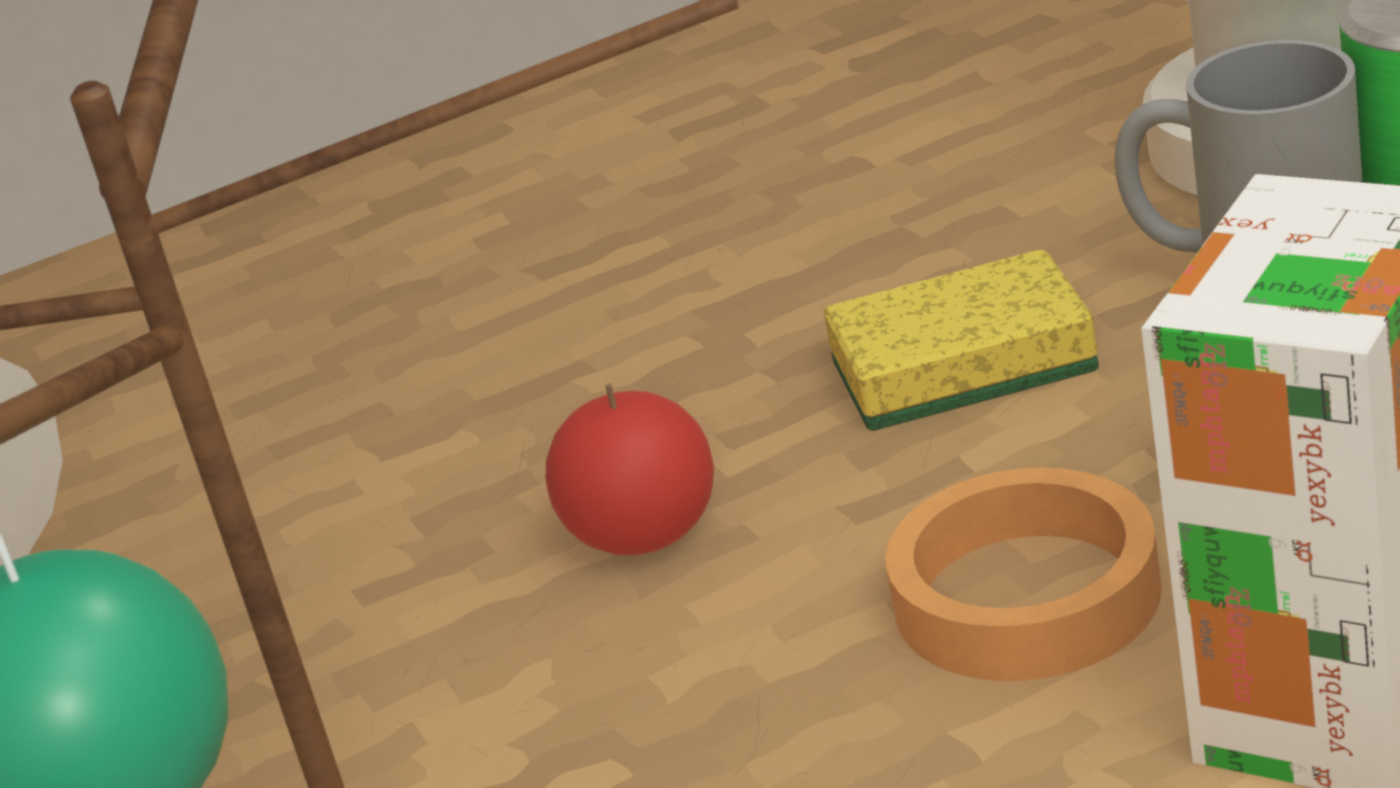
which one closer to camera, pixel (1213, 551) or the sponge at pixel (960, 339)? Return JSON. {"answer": "pixel (1213, 551)"}
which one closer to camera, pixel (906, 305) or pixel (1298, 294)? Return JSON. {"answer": "pixel (1298, 294)"}
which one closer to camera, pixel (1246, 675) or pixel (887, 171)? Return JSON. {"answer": "pixel (1246, 675)"}
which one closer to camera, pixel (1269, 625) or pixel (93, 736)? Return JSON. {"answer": "pixel (93, 736)"}
